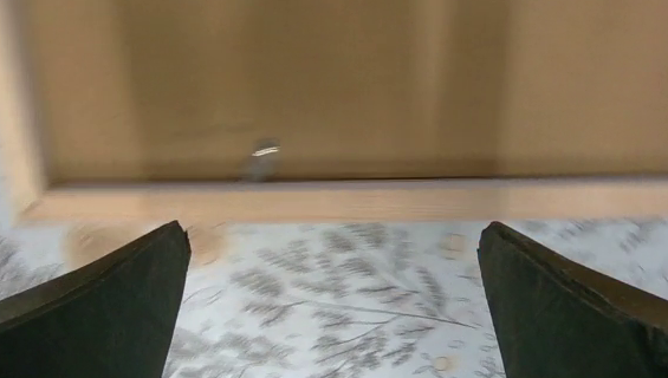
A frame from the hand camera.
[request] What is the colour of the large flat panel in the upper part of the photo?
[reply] The panel is brown.
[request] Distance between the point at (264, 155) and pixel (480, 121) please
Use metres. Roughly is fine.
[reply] ~0.09 metres
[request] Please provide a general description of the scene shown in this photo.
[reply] The photo shows a blurry, close view of a flat brown panel with a pale wooden border, next to a light surface decorated with a plant-like pattern. A small, shiny grey object appears against the brown panel. Two dark gripper fingers are visible at the lower left and lower right.
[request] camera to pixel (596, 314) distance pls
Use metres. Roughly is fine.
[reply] ~0.08 metres
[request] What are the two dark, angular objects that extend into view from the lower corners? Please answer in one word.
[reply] Fingers
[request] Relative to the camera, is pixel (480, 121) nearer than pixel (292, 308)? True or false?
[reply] true
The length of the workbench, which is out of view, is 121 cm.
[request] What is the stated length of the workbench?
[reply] The stated length of the workbench is 121 cm.
